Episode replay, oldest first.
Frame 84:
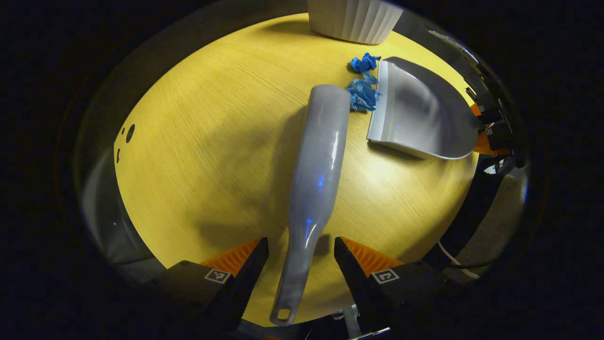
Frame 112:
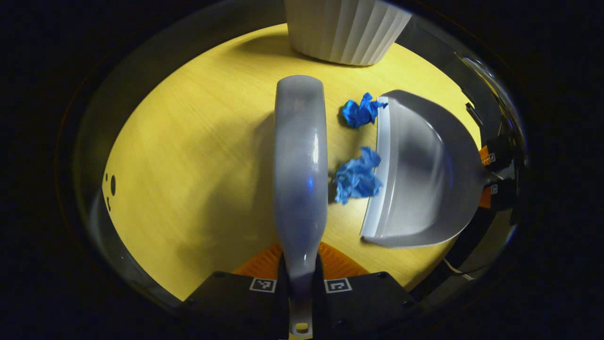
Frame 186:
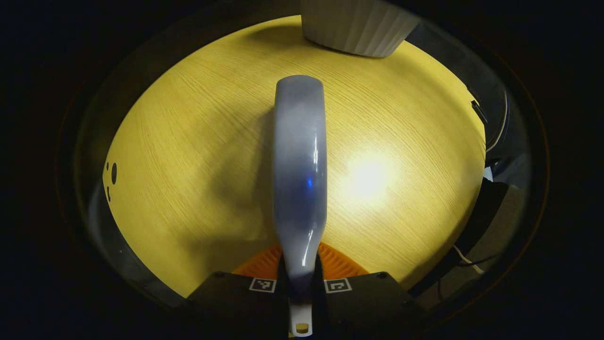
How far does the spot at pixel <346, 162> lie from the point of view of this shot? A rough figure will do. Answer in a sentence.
Along the camera's viewing axis, the spot at pixel <346, 162> is 15cm out.
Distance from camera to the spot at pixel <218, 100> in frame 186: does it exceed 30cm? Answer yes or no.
no
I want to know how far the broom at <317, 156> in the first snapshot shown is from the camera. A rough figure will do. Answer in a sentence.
In camera coordinates, the broom at <317, 156> in the first snapshot shown has a depth of 11cm.
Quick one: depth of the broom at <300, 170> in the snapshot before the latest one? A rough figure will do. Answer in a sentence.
The camera sees the broom at <300, 170> in the snapshot before the latest one at a depth of 9cm.
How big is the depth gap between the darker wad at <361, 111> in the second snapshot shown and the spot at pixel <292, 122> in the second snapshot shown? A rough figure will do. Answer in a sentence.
Along the optical axis, the darker wad at <361, 111> in the second snapshot shown is offset behind the spot at pixel <292, 122> in the second snapshot shown by 5cm.
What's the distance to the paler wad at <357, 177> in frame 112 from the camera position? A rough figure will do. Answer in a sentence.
The range from the camera to the paler wad at <357, 177> in frame 112 is 12cm.
